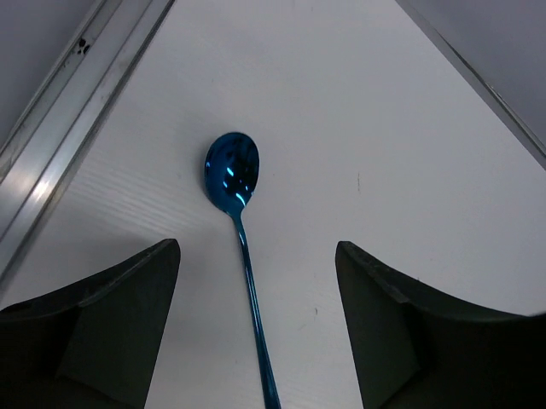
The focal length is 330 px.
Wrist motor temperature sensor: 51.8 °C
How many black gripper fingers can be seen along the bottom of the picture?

Two fingers

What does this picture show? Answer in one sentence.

A shiny blue spoon with a long thin handle lies on a pale surface, with dark gripper fingers at the bottom corners and a metal rail at the upper left.

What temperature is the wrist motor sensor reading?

51.8 °C

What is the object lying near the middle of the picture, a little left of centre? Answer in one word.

Spoon

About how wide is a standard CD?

About 12 centimetres

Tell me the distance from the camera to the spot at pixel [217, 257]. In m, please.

0.226 metres

